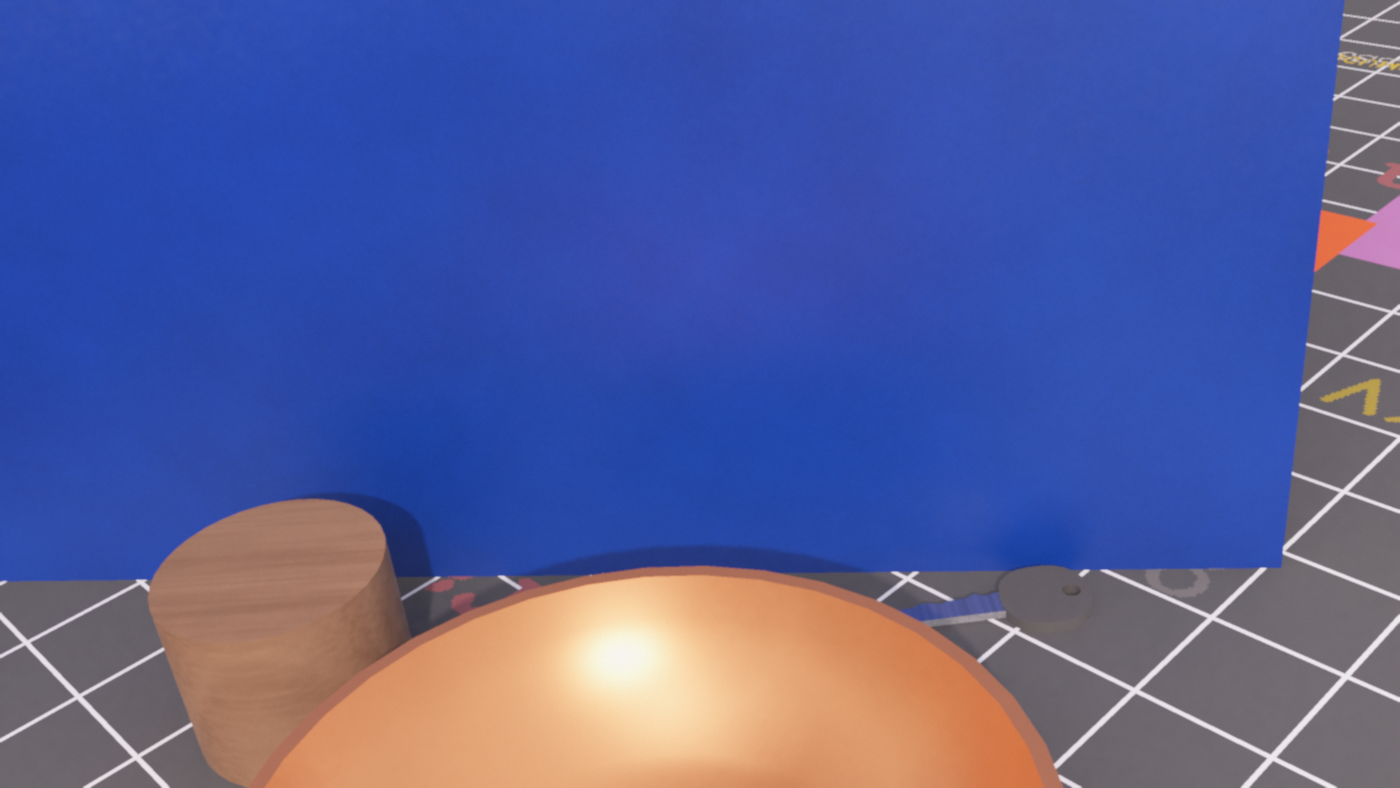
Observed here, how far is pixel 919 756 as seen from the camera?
0.271 m

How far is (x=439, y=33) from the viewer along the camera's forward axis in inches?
11.62

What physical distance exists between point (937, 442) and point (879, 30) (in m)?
0.093

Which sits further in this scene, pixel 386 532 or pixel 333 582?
pixel 386 532

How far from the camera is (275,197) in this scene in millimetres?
318

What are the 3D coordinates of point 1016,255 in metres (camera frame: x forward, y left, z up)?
(0.305, -0.064, 0.028)

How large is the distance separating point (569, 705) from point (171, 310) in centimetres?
12.8

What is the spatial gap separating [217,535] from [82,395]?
5.8 cm

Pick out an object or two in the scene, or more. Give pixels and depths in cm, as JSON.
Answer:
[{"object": "cylinder", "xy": [273, 621], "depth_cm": 29.4}]

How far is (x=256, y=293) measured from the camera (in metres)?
0.331

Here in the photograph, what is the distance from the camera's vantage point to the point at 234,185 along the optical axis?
1.043 feet

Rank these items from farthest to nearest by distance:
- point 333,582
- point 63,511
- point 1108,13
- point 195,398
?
point 63,511 → point 195,398 → point 333,582 → point 1108,13

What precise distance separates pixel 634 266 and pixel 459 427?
0.060m

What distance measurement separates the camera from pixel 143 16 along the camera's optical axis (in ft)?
0.986

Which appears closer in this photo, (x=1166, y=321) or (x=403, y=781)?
(x=403, y=781)

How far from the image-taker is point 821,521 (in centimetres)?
34.4

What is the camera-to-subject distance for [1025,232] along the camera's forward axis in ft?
0.991

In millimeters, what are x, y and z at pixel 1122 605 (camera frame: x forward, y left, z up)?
(331, -93, -46)
